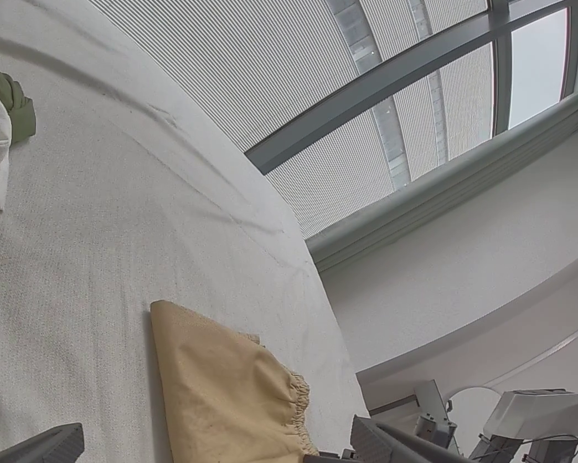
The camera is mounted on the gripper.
The depth of the spot at pixel 158,83 is 67.9cm.
The spot at pixel 64,289 and the spot at pixel 158,83 are 68.5cm apart.
Between the spot at pixel 303,127 and the spot at pixel 31,418, the lens is nearest to the spot at pixel 31,418.
From the camera's viewpoint, the farther of the spot at pixel 321,172 and the spot at pixel 64,289 is the spot at pixel 321,172.
Between the spot at pixel 10,426 and the spot at pixel 50,173, the lens is nearest to the spot at pixel 10,426.
The distance of the spot at pixel 10,426 from the spot at pixel 50,173 is about 23.8cm.
The spot at pixel 31,418 and the spot at pixel 303,127 sit about 146.5cm from each other.
